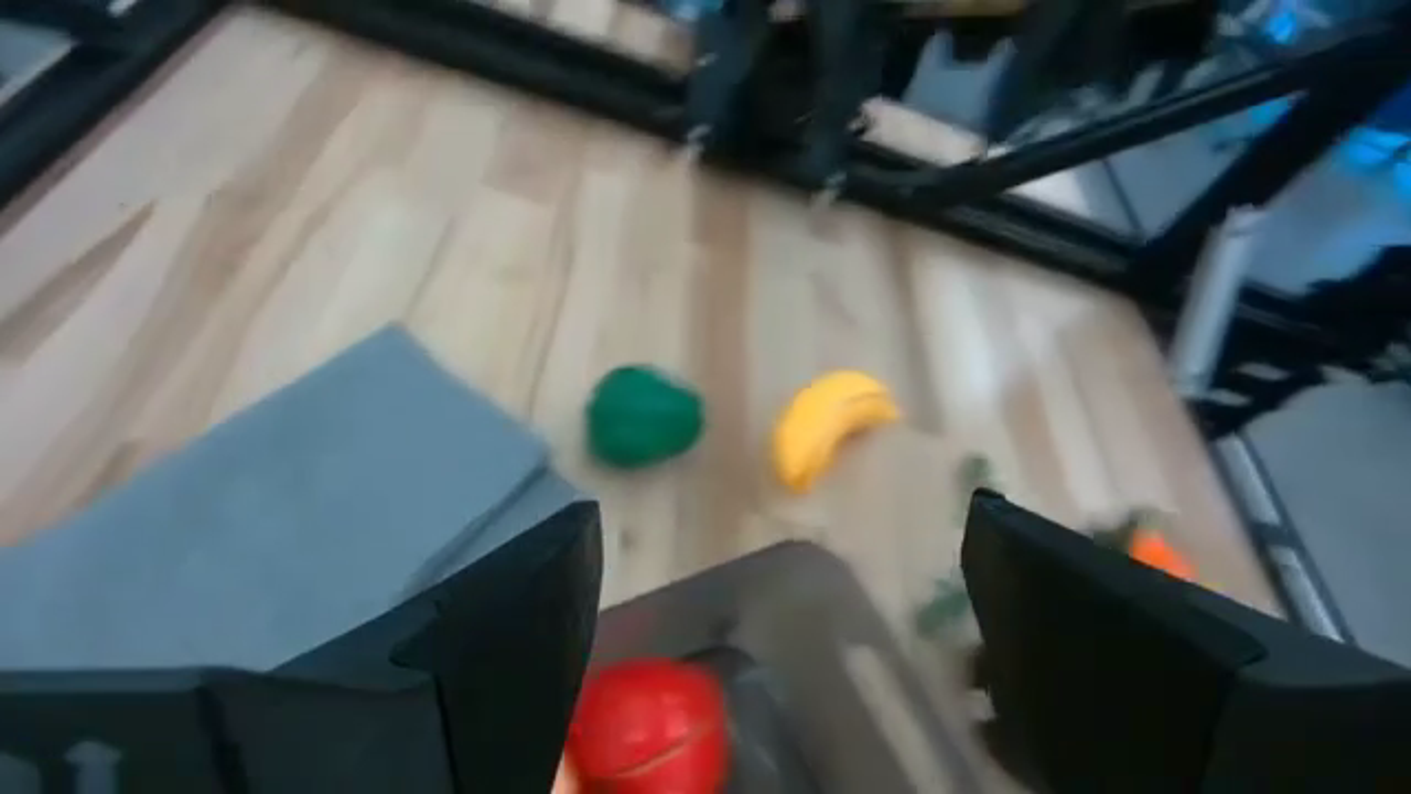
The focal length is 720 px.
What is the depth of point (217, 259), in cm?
34.0
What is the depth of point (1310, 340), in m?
0.671
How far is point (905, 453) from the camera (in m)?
0.421
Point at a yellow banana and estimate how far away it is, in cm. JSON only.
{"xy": [845, 404], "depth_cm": 38.6}
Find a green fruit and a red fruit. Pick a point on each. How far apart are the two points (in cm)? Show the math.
Green fruit: at (644, 409), depth ≈ 32.3 cm
Red fruit: at (649, 739), depth ≈ 22.7 cm
Gap in the image plane ≈ 10.5 cm
Depth gap = 32.3 − 22.7 = 9.6 cm
Total distance = √(gap in the image plane² + depth gap²) = √(10.5² + 9.6²) = 14.2 cm
